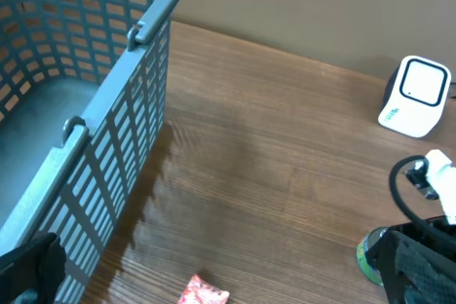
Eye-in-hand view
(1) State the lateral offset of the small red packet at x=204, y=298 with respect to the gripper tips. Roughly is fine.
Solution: left: 2 centimetres
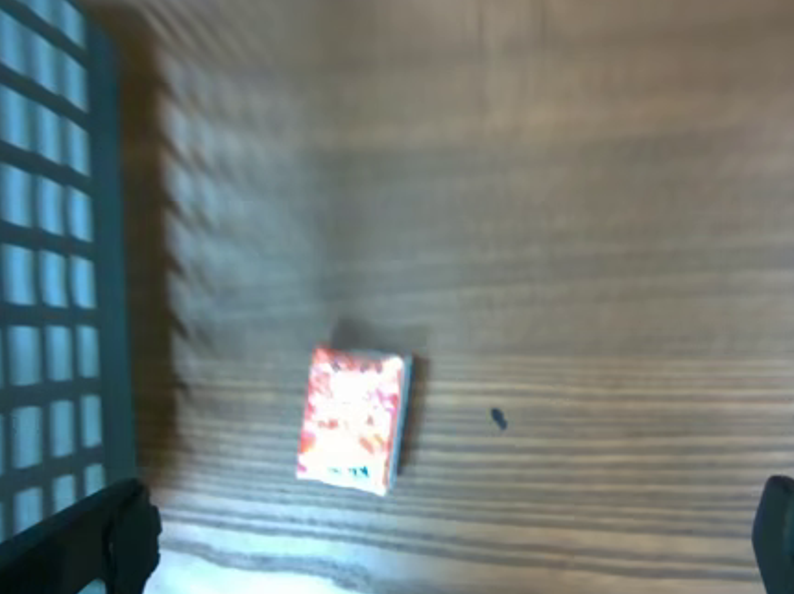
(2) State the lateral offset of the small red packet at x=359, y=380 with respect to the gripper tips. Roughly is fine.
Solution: left: 5 centimetres
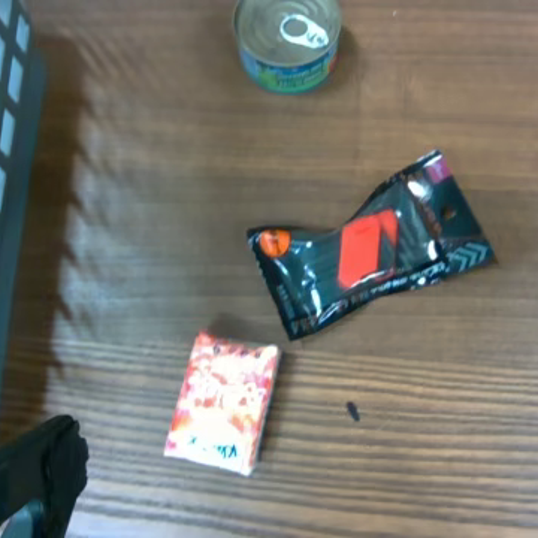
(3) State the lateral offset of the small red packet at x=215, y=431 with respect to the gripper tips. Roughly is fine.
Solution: left: 6 centimetres
